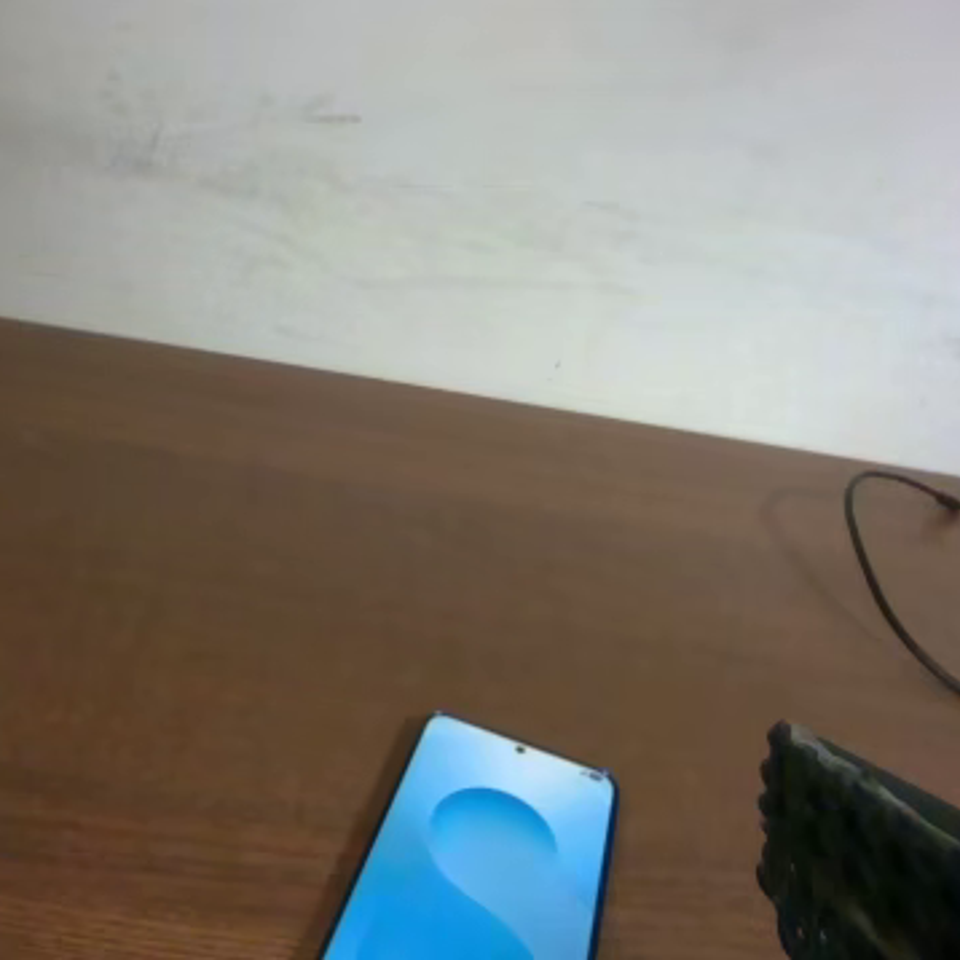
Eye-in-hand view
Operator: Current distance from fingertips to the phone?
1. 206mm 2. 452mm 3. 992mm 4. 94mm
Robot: 1
